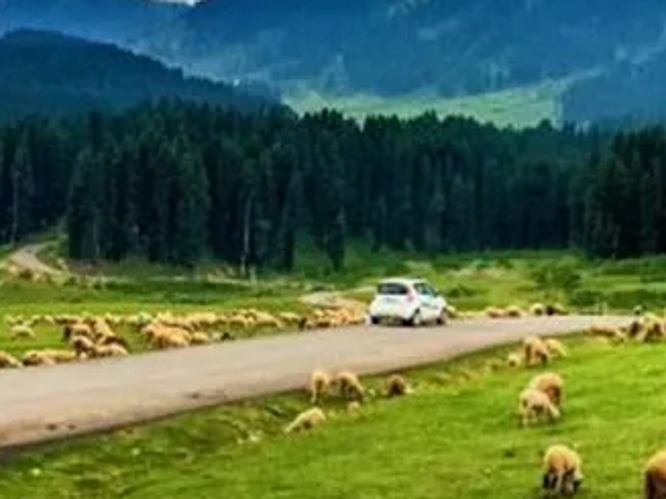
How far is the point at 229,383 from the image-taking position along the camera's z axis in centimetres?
4393

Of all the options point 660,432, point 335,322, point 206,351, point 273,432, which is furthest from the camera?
point 335,322

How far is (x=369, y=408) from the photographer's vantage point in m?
38.1

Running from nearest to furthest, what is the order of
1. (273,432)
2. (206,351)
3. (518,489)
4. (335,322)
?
(518,489) → (273,432) → (206,351) → (335,322)

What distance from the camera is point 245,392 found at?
1637 inches

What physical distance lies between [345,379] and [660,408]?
36.1 feet

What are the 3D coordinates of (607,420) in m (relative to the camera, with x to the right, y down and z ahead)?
(6.12, 3.82, 31.52)

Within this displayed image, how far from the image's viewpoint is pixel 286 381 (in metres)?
44.1

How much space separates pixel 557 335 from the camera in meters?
62.2

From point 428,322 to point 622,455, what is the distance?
4511 centimetres

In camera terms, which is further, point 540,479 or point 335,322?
point 335,322

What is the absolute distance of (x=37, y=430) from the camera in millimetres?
34332

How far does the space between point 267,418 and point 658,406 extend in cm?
1078

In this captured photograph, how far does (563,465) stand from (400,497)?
10.3 ft

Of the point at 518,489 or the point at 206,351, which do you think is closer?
the point at 518,489

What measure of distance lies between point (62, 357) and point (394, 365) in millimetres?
13603

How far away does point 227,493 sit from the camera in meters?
27.0

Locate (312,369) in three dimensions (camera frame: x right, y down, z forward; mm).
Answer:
(-647, 3996, 47896)

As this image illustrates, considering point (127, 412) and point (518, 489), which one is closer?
point (518, 489)

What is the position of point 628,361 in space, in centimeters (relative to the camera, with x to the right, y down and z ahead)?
(902, 344, 4316)

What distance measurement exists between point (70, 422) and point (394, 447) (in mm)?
9149

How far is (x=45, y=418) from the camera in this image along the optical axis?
36421 mm

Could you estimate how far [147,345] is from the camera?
60.1 metres
